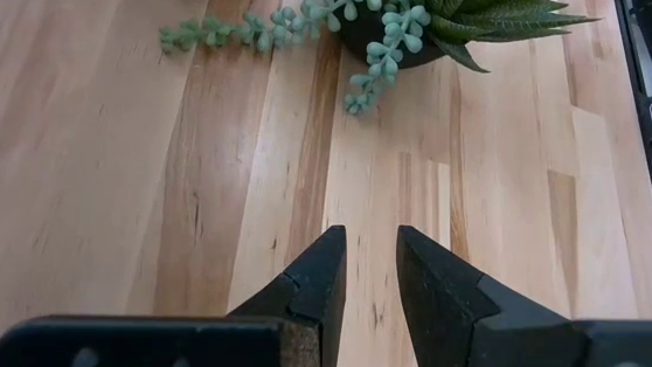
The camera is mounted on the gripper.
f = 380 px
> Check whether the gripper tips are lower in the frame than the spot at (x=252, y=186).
yes
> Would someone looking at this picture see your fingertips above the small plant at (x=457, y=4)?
no
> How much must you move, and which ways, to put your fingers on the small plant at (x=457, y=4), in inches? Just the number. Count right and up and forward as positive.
[+1.8, +2.8, +4.1]
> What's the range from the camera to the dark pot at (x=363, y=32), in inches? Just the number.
8.6
